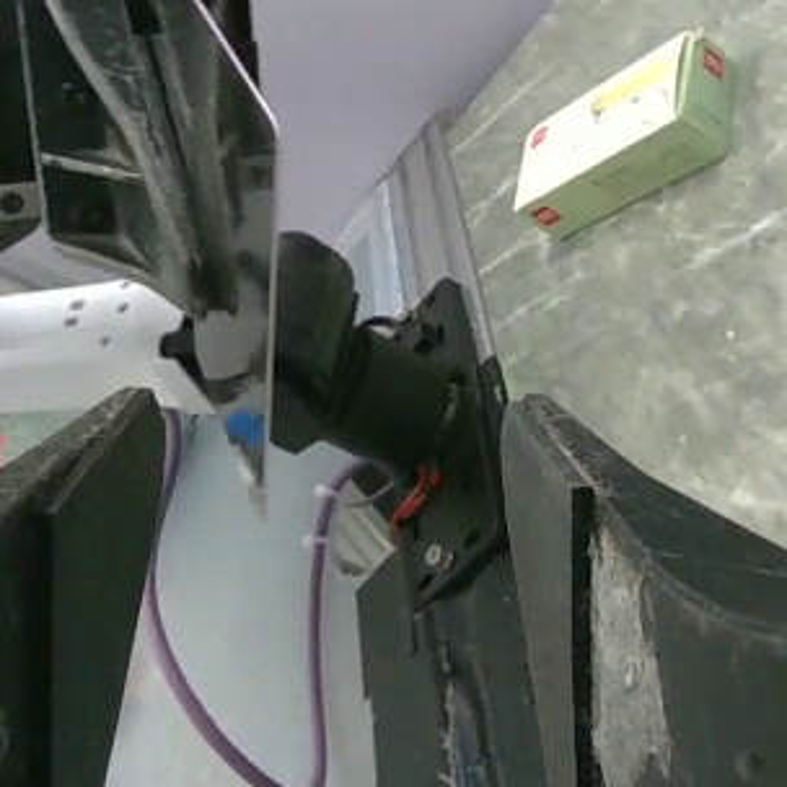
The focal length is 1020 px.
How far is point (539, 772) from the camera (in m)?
0.370
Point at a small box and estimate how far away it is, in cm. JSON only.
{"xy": [653, 122], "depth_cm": 44.7}
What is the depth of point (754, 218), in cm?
41.3
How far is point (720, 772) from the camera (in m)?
0.061
